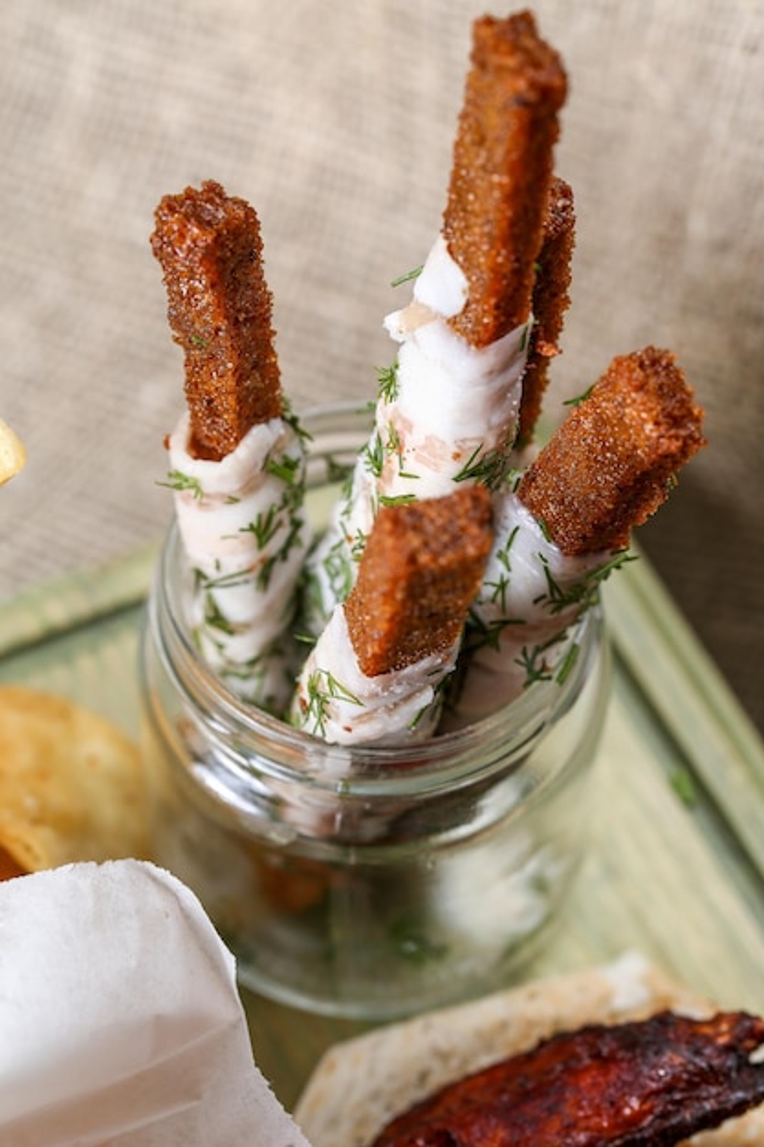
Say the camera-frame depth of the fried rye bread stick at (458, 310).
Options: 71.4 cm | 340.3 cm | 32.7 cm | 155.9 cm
32.7 cm
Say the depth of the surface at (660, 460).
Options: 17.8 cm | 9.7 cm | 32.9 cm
32.9 cm
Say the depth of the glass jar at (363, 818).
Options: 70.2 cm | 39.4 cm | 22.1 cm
39.4 cm
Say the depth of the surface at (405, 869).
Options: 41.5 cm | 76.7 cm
41.5 cm
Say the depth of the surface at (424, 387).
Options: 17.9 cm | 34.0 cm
34.0 cm
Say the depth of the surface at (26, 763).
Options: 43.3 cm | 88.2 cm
43.3 cm
